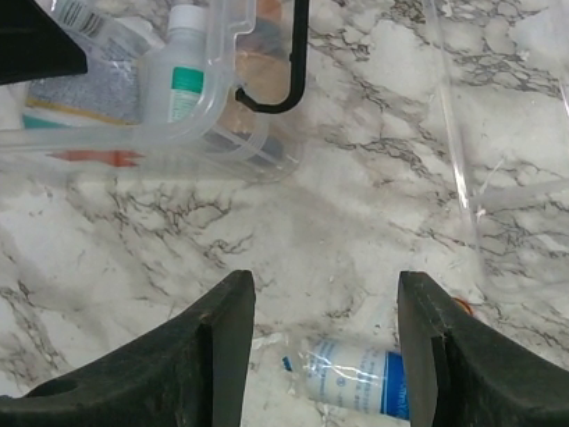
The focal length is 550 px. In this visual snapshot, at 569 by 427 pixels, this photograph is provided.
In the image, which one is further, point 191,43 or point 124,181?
point 124,181

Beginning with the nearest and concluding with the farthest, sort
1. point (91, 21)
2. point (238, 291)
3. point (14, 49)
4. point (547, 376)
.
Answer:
point (547, 376) → point (238, 291) → point (14, 49) → point (91, 21)

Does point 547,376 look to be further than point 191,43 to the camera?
No

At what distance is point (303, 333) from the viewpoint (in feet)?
1.088

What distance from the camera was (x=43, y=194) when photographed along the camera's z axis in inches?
16.38

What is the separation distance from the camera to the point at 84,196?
403 millimetres

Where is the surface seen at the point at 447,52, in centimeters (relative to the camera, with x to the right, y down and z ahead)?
(9.8, -9.8, 32.2)

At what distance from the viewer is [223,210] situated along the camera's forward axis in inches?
14.26

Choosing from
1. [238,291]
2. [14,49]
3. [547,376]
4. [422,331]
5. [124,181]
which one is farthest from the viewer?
[124,181]

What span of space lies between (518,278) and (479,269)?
22 mm

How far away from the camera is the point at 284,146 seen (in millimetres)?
336

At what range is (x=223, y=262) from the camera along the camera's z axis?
1.172ft

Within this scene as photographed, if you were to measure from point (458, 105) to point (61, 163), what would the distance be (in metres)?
0.281

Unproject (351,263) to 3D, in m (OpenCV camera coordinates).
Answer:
(0.040, 0.030, 0.327)

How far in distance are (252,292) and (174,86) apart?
212mm

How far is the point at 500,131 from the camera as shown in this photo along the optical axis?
0.999 feet

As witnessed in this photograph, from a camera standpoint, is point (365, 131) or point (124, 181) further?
point (124, 181)

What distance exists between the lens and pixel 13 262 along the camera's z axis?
418 millimetres

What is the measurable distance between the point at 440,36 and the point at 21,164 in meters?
0.314

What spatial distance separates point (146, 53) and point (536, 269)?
0.270 meters

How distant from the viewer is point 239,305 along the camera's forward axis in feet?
0.418

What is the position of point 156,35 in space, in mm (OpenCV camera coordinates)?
(-89, -126, 399)
